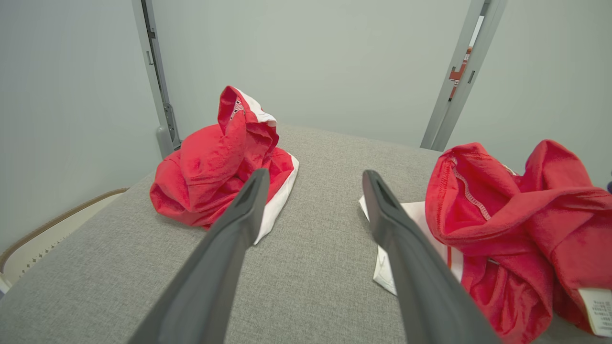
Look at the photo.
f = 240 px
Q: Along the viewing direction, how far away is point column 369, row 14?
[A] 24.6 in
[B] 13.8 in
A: A
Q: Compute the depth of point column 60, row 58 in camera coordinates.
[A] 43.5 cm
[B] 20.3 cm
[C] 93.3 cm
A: A
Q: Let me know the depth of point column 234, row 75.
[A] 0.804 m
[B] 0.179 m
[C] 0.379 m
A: A
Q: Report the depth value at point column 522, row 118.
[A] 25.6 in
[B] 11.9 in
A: A
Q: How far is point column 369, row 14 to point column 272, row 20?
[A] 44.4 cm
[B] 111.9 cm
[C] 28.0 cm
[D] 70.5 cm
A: C
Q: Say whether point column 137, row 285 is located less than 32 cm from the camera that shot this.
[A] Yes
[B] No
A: A
